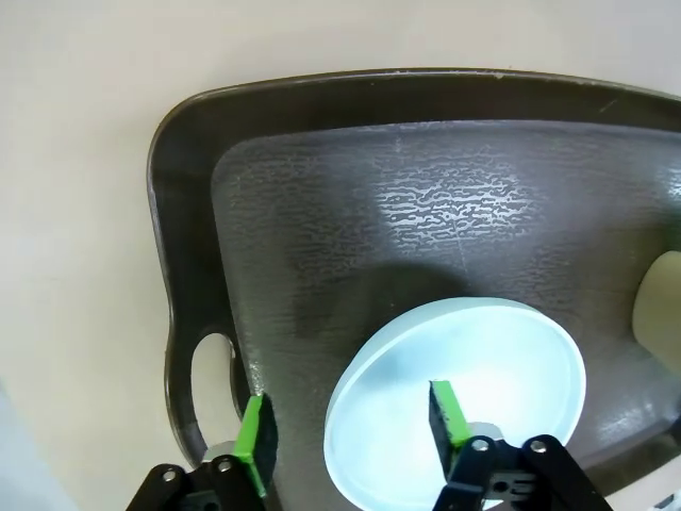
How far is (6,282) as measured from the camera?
0.156m

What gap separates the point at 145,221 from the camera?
15.9 centimetres

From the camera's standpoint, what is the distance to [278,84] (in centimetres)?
14.8

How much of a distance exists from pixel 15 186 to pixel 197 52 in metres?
0.114

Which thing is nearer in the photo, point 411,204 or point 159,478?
point 159,478

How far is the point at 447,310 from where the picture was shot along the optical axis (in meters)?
0.151

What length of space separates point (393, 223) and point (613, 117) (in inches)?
5.73

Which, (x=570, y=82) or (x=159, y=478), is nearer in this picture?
(x=159, y=478)

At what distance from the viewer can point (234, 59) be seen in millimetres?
144

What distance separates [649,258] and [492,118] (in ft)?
0.497

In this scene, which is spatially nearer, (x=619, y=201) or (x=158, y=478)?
(x=158, y=478)

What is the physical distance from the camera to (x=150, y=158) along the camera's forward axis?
149 millimetres

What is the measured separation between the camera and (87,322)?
0.552 feet

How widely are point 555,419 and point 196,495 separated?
0.545ft

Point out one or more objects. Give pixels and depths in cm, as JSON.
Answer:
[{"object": "blue bowl", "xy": [501, 351], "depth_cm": 16.6}]

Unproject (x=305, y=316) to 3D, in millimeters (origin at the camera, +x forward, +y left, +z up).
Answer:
(181, 14, -25)

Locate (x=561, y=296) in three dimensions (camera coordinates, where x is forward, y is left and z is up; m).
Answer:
(0.195, -0.129, -0.019)

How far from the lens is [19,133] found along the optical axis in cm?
13.7
